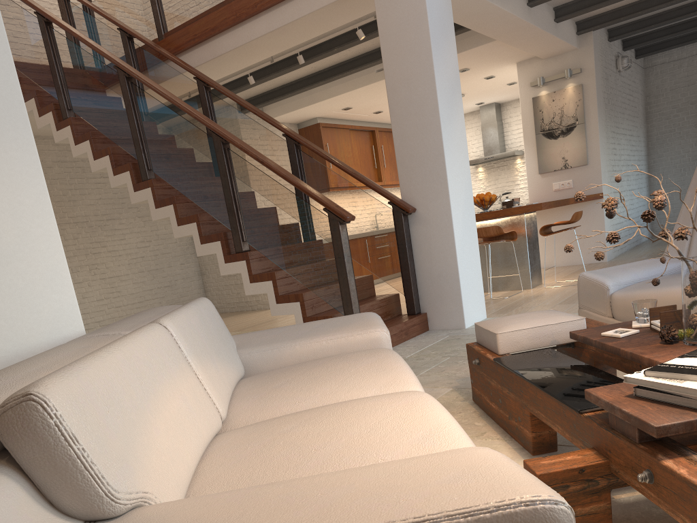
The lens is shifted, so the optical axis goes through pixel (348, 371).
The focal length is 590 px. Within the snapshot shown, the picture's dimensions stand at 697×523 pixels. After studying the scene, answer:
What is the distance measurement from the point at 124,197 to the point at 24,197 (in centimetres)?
743

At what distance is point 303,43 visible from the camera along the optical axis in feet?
21.5

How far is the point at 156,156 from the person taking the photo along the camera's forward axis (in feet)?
17.1

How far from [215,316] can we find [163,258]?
745 cm

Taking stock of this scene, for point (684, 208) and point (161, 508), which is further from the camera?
point (684, 208)

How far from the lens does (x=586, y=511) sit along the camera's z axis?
162cm

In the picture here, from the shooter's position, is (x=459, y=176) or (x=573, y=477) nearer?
(x=573, y=477)

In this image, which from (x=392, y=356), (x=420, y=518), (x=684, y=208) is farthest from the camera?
(x=684, y=208)

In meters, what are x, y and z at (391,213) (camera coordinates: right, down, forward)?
(0.36, -1.35, 5.04)

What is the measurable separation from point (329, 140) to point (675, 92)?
5827 mm

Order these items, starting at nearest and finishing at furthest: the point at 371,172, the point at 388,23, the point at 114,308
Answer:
the point at 388,23 < the point at 114,308 < the point at 371,172

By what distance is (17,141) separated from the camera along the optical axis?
2.10 metres

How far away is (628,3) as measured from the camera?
710 centimetres

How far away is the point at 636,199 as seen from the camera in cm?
961

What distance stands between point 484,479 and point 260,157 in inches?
161

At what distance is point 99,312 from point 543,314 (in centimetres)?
743

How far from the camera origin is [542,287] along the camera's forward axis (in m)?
6.71

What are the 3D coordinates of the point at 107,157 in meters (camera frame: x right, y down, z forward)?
(-2.24, -2.00, 5.53)

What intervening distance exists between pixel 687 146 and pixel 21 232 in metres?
11.0

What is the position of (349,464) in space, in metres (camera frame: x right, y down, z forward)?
(0.00, 0.20, 1.31)

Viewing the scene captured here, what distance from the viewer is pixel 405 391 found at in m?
1.88

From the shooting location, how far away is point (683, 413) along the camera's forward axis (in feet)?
4.53

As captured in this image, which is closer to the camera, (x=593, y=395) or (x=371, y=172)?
(x=593, y=395)
